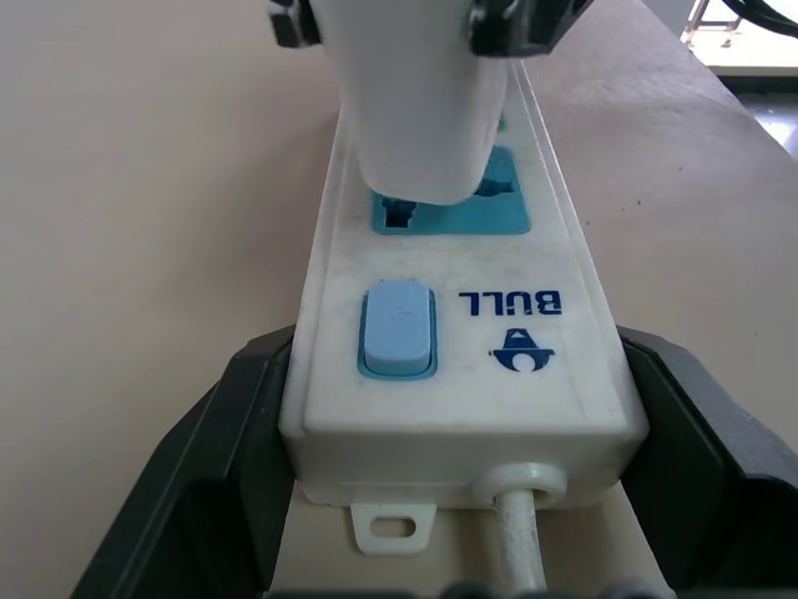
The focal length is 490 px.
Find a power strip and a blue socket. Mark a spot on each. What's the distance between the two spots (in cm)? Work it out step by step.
Power strip: at (461, 362), depth ≈ 8.3 cm
Blue socket: at (499, 206), depth ≈ 11.1 cm
Gap across the image ≈ 3.4 cm
Depth gap = 11.1 - 8.3 = 2.8 cm
Straight-line distance = sqrt(gap across the image^2 + depth gap^2) = sqrt(3.4^2 + 2.8^2) = 4.4 cm
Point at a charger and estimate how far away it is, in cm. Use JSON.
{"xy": [418, 101], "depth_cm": 7.4}
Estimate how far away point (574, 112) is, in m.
0.217
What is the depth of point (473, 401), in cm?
7.8
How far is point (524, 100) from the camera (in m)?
0.147
